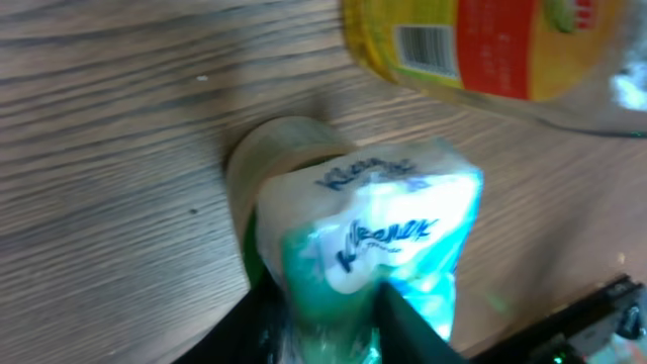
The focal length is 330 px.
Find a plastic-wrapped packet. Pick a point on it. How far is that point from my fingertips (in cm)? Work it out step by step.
Where the fingertips would meet: at (321, 299), depth ~ 9.5 cm
Plastic-wrapped packet: at (365, 216), depth ~ 6.9 cm
Forward = object depth - fingertip depth = 6.9 - 9.5 = -2.6 cm
Right of the fingertips ~ 1.0 cm
Down from the fingertips ~ -2.7 cm
Straight-line distance = sqrt(forward**2 + right**2 + down**2) = sqrt((-2.6)**2 + 1.0**2 + (-2.7)**2) = 3.9 cm
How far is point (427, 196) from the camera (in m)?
0.072
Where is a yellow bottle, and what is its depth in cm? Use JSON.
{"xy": [531, 60], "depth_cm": 7.3}
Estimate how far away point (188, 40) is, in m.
0.135
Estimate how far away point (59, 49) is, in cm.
12.2
